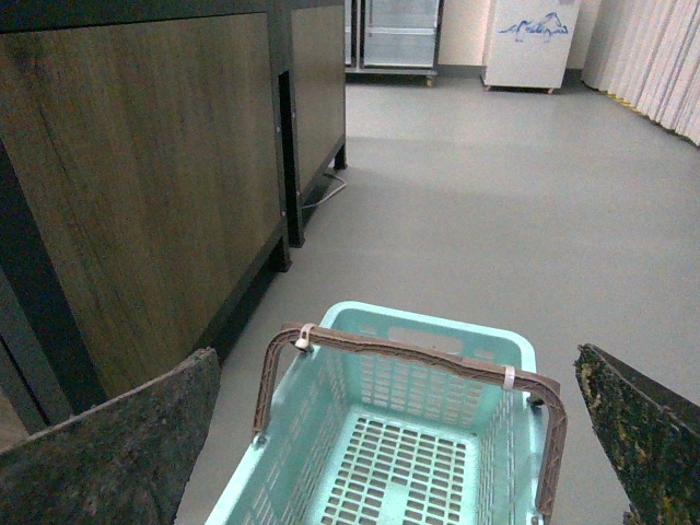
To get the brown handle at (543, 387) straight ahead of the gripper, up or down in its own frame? down
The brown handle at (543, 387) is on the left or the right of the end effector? right
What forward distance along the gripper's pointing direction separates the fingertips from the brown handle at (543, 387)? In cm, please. about 18.6 cm
